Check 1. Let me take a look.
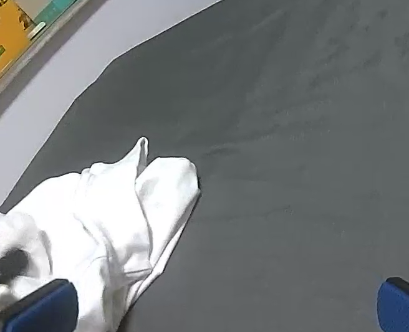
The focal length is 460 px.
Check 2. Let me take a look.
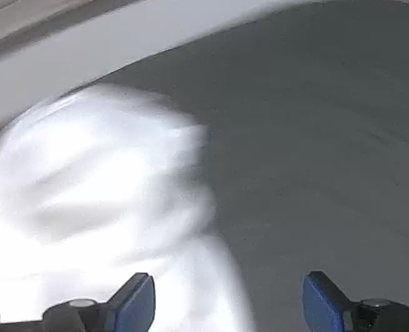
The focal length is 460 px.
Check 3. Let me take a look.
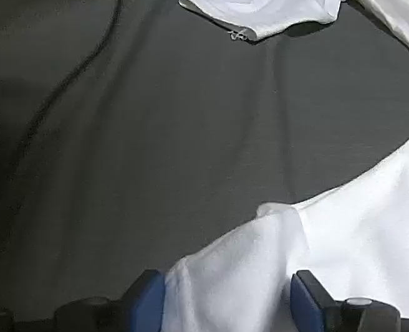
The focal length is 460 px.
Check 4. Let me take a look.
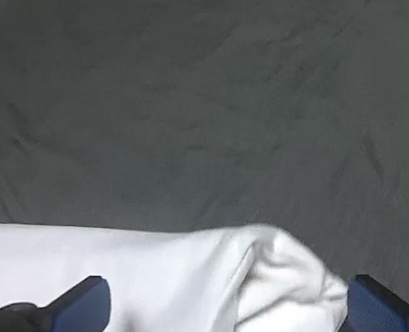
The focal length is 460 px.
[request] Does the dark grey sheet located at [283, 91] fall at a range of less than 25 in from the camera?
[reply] yes
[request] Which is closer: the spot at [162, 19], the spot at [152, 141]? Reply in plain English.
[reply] The spot at [152, 141], by the look of it.
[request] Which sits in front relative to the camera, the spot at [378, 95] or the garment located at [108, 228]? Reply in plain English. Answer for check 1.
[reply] It's the spot at [378, 95].
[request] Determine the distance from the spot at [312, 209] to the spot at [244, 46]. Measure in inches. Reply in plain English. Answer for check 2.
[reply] I'd say 18.7 in.
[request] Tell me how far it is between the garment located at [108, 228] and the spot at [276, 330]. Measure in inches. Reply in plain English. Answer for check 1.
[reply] Approximately 6.8 in.
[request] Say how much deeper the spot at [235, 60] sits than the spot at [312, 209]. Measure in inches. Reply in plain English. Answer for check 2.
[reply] My estimate is 14.3 in.
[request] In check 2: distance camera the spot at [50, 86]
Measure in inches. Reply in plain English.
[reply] Approximately 33.0 in.
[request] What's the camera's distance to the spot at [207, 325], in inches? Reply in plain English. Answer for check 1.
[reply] 10.7 in or so.
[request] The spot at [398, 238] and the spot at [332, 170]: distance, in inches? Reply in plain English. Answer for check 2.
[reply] Looks like 4.0 in.
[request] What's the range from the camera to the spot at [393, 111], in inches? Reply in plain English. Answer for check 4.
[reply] Close to 10.8 in.
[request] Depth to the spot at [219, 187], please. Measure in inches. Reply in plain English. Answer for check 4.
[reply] It's roughly 11.1 in from the lens.
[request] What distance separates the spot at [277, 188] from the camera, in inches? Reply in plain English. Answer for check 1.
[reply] Approximately 12.4 in.
